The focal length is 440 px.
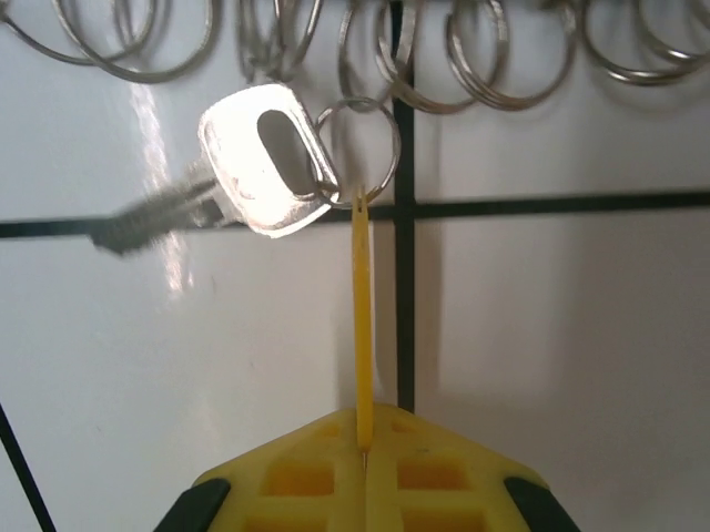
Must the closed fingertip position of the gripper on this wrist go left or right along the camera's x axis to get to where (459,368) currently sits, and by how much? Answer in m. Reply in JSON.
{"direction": "right", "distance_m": 0.022}

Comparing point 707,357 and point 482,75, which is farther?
point 707,357

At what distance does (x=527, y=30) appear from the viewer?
0.073 metres

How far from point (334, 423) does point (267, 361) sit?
0.083 feet

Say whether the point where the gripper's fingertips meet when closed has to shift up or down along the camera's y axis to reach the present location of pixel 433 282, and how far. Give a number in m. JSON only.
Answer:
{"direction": "up", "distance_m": 0.032}

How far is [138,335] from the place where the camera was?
0.098 meters

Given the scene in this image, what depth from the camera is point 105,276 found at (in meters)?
0.093

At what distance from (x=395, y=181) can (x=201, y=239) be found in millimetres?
41

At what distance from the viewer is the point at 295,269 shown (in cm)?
9.1

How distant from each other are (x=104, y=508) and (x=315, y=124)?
0.387ft

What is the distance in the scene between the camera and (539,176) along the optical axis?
0.271ft

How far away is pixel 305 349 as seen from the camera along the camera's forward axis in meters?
0.098

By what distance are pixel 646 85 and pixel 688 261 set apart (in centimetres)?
3.7

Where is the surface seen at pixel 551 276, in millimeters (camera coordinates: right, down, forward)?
(41, 1, 90)

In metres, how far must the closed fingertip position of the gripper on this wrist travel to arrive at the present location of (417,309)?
0.028

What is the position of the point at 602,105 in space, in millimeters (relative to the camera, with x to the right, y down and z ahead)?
(44, -29, 78)

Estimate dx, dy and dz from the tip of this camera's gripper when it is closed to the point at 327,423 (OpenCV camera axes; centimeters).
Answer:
(-0.7, -0.6, -1.1)

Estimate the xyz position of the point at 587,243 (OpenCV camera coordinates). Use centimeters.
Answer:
(4.7, -0.6, 8.8)

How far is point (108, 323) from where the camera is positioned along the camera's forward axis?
97 millimetres

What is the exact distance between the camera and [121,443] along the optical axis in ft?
0.363

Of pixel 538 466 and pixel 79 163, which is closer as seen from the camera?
pixel 79 163

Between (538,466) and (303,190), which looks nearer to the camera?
(303,190)

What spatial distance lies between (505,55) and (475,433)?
0.083 metres

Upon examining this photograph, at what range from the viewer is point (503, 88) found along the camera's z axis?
0.077 meters

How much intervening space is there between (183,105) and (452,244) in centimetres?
5.7
